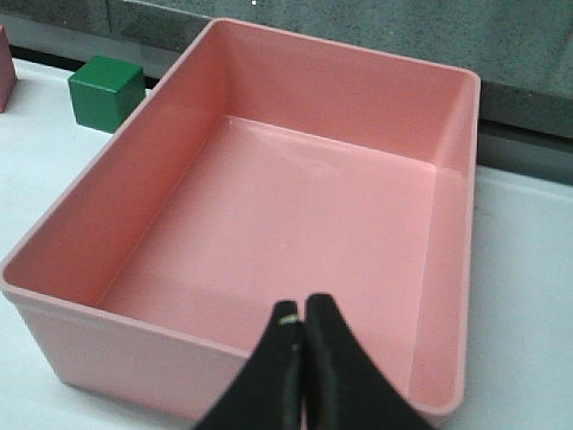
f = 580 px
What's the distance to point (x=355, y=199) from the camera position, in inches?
Around 20.1 in.
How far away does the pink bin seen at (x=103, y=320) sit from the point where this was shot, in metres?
About 0.293 m.
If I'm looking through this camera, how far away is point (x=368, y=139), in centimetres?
55.7 cm.
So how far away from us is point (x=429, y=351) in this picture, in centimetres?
It's 36.2 cm away.
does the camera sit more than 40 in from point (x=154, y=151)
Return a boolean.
False
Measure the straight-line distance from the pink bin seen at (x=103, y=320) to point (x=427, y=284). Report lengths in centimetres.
That's roughly 23.4 cm.
